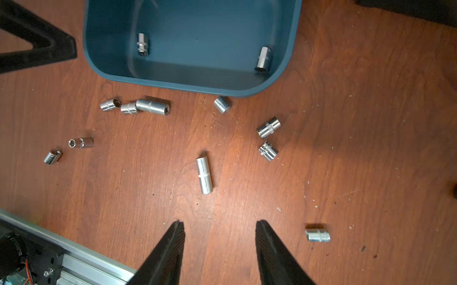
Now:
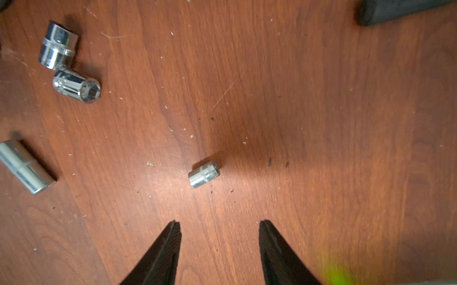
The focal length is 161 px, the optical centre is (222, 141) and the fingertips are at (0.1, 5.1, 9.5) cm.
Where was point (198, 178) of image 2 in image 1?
[316, 237]
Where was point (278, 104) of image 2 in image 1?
[383, 215]
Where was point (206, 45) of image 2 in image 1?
[350, 162]
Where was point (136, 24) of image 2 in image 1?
[314, 134]
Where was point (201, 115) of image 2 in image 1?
[328, 197]
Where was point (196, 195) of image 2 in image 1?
[300, 244]
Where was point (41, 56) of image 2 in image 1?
[260, 129]
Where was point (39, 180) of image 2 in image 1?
[209, 187]
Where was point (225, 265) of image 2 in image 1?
out of view
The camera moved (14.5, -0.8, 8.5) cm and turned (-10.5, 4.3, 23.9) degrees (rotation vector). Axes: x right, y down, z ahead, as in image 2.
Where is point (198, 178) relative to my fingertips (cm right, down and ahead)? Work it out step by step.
Same point in image 1: (316, 237)
Lens distortion: small
Corrected for the turn = (316, 237) rotated by (10.5, -4.3, -23.9) degrees = (317, 160)
Shift in x = 317 - 198 = 119 px
Pixels from centre = 317 - 222 = 95 px
Depth = (focal length * move right - pixels from centre * move ahead) / shift = (161 * 14.5 - 95 * 8.5) / 119 = (2334.5 - 807.5) / 119 = 1527 / 119 = 12.8 cm
Right of the camera ~ -2.0 cm
Down from the camera ~ 2.8 cm
From the fingertips = (right, down, depth) - fingertips = (-2.0, 2.8, 12.8) - (0.1, 5.1, 9.5) = (-2.1, -2.3, 3.3) cm
Between the fingers? no
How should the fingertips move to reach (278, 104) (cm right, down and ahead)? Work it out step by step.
Same point in image 1: (383, 215)
Lens distortion: small
Corrected for the turn = (383, 215) rotated by (10.5, -4.3, -23.9) degrees = (365, 118)
Shift in x = 365 - 278 = 87 px
Pixels from centre = 365 - 222 = 143 px
Depth = (focal length * move right - pixels from centre * move ahead) / shift = (161 * 14.5 - 143 * 8.5) / 87 = (2334.5 - 1215.5) / 87 = 1119 / 87 = 12.9 cm
Right of the camera ~ 4.5 cm
Down from the camera ~ -2.7 cm
From the fingertips = (right, down, depth) - fingertips = (4.5, -2.7, 12.9) - (0.1, 5.1, 9.5) = (4.4, -7.8, 3.4) cm
Between the fingers? no
